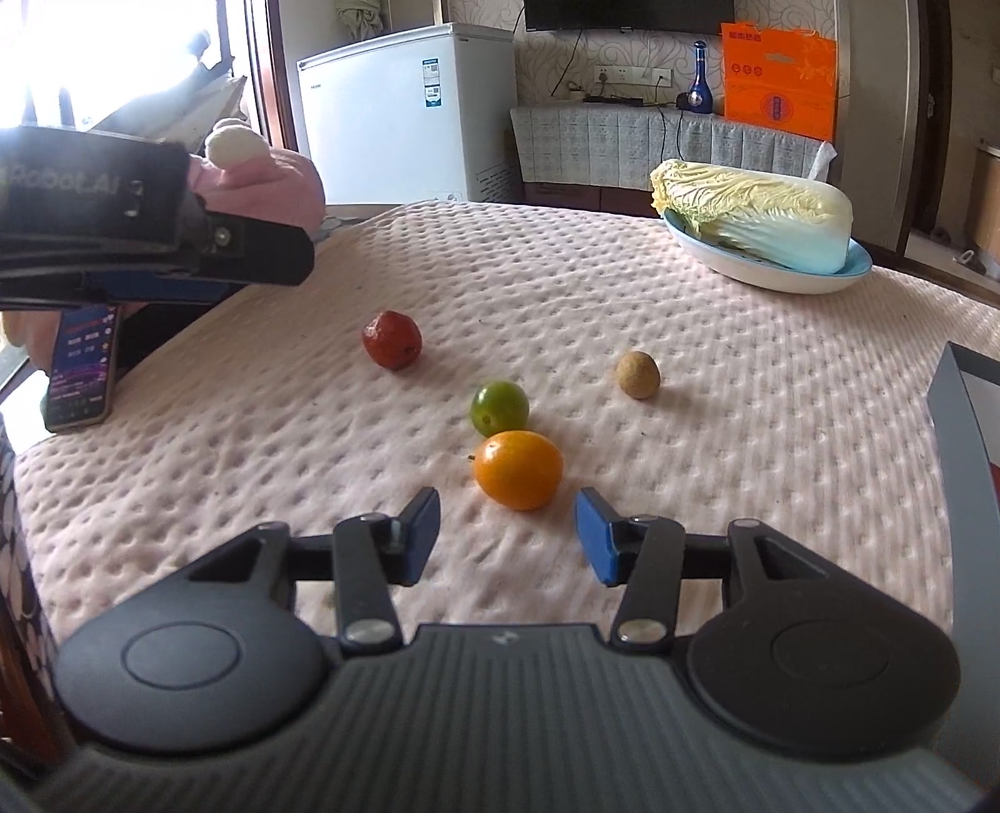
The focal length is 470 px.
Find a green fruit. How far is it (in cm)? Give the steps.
Position in the image: (499, 408)
Endpoints: (468, 414), (528, 400)
Size in the image = sqrt((528 - 468)^2 + (414 - 400)^2) = 62 px
True size: about 2.8 cm
Depth = focal length * true size / size in the image = 470 * 2.8 / 62 = 21.2 cm
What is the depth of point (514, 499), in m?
0.173
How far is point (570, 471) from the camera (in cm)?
19.6
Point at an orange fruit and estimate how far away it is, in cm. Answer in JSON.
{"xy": [519, 469], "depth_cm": 17.1}
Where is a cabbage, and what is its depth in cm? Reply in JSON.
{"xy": [750, 213], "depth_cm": 32.9}
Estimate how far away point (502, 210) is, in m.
0.511
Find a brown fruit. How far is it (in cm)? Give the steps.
Position in the image: (638, 374)
Endpoints: (638, 351), (638, 400)
Size in the image = 400 - 351 = 49 px
True size: about 2.5 cm
Depth = focal length * true size / size in the image = 470 * 2.5 / 49 = 24.0 cm
